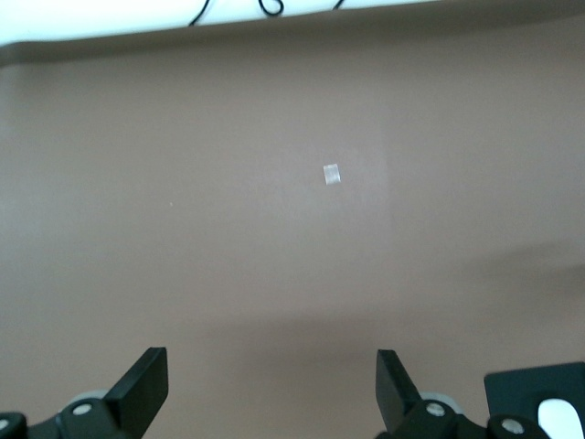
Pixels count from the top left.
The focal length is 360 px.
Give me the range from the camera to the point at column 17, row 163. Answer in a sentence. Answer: The camera sees the point at column 17, row 163 at a depth of 0.627 m.
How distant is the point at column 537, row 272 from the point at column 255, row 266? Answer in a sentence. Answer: From the point at column 255, row 266 to the point at column 537, row 272 it is 0.457 m.
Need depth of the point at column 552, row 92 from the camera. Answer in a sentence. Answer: The point at column 552, row 92 has a depth from the camera of 0.569 m.
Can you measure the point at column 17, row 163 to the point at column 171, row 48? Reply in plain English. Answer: Straight-line distance, the point at column 17, row 163 to the point at column 171, row 48: 0.342 m.
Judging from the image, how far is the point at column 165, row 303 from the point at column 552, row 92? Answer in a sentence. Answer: The Euclidean distance from the point at column 165, row 303 to the point at column 552, row 92 measures 0.727 m.
